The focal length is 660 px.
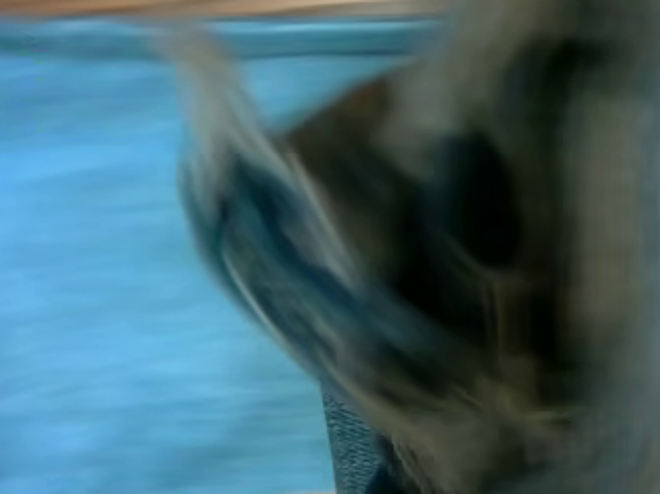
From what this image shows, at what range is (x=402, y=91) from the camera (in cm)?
21.2

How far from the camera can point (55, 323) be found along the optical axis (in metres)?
0.277

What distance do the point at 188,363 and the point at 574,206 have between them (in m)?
0.160

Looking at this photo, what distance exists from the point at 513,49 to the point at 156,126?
4.92 inches

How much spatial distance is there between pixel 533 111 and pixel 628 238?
54 mm

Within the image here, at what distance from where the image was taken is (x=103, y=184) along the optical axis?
0.822 ft

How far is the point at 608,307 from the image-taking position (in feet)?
0.709

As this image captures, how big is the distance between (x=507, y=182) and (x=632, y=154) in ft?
0.136

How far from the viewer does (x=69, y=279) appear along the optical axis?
267 millimetres

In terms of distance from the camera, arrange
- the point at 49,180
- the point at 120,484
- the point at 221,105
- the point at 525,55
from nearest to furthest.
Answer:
the point at 525,55
the point at 221,105
the point at 49,180
the point at 120,484

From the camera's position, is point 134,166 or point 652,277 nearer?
point 652,277

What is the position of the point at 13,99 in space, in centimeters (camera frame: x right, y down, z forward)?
(-11.0, -5.2, 24.9)

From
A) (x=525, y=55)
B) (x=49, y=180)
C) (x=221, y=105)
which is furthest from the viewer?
(x=49, y=180)

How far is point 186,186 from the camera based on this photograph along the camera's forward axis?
24.3 centimetres

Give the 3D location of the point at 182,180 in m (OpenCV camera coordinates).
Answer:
(-0.051, -0.024, 0.243)

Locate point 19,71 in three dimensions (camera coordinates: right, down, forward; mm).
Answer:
(-106, -61, 245)

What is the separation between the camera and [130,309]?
0.266 metres

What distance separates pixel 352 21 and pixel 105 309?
5.73 inches

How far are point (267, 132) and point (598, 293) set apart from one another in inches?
4.94

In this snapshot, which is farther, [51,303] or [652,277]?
[51,303]

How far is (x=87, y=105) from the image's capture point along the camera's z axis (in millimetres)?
243

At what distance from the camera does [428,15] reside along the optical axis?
0.674ft
